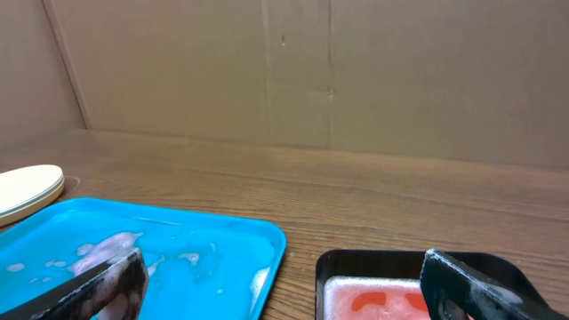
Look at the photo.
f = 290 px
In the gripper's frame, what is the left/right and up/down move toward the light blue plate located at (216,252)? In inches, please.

left: 3.4in / down: 7.6in

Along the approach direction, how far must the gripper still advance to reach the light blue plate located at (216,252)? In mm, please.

213mm

